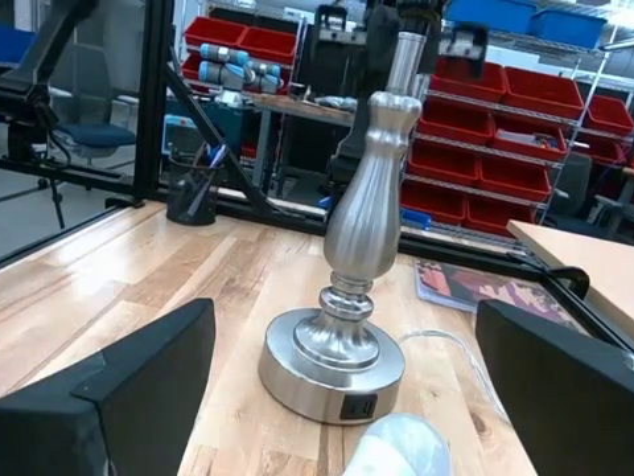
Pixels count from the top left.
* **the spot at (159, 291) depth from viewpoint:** 47.5 centimeters
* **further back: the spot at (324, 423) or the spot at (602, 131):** The spot at (602, 131)
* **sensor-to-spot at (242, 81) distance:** 261.5 centimeters
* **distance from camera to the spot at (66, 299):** 42.4 centimeters
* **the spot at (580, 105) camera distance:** 321.0 centimeters
